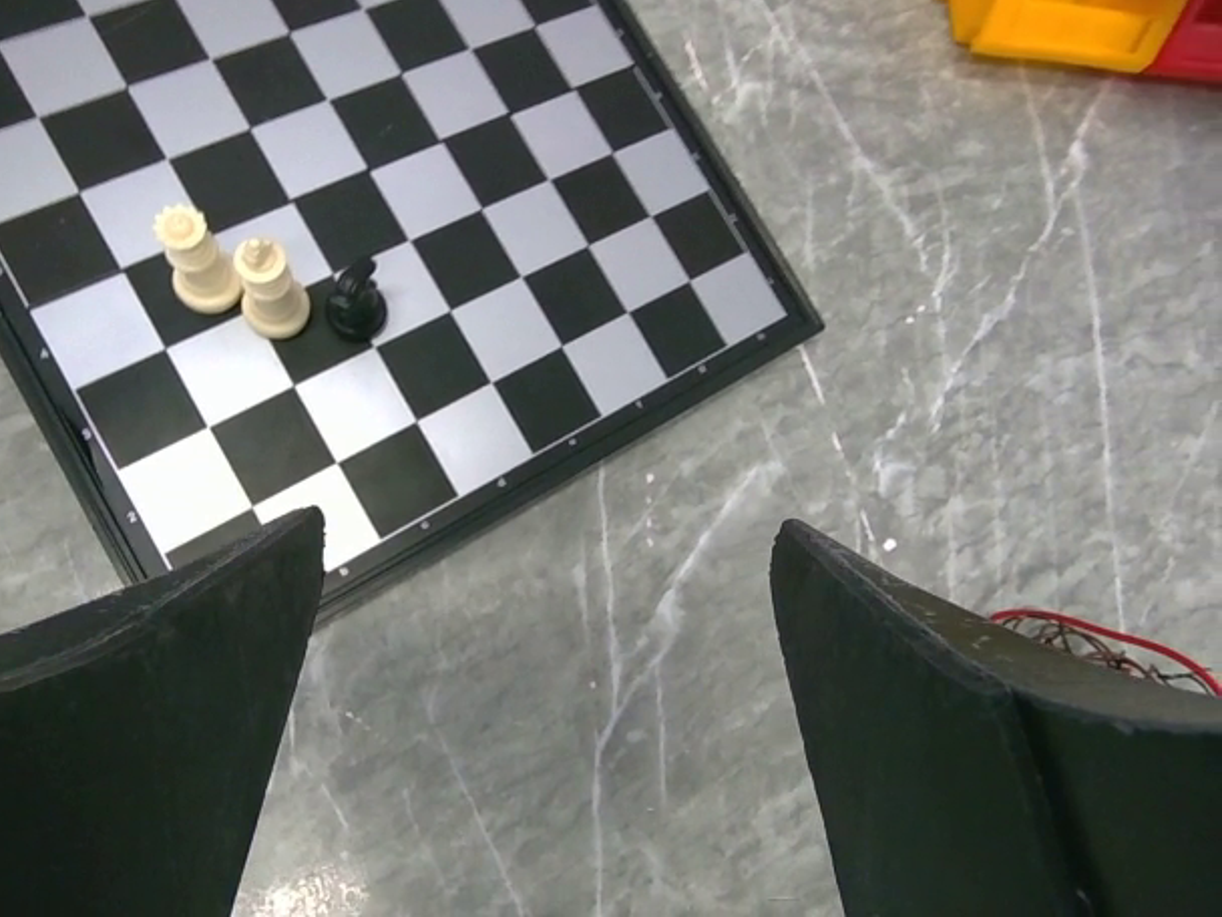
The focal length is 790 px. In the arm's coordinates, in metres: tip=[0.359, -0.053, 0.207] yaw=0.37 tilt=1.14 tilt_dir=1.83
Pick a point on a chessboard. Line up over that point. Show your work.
Chessboard: at (469, 121)
Going straight down, the gripper lands at: (456, 590)
Error right in the picture ≈ -0.007 m
Error up in the picture ≈ 0.206 m
Picture right, in the arm's axes = (cos(yaw), sin(yaw)) = (cos(0.37), sin(0.37)) = (0.932, 0.362)
Picture up, in the arm's axes = (-sin(yaw), cos(yaw)) = (-0.362, 0.932)
Move = error right · picture right + error up · picture up = -0.007 · (0.932, 0.362) + 0.206 · (-0.362, 0.932) = (-0.081, 0.189) m
Target = tip + move = (0.359, -0.053) + (-0.081, 0.189) = (0.278, 0.136) m
Length of the move = √((-0.081)² + 0.189²) = 0.206 m
Lined up already (within 0.02 m)? 0.206 ≥ 0.02, so no
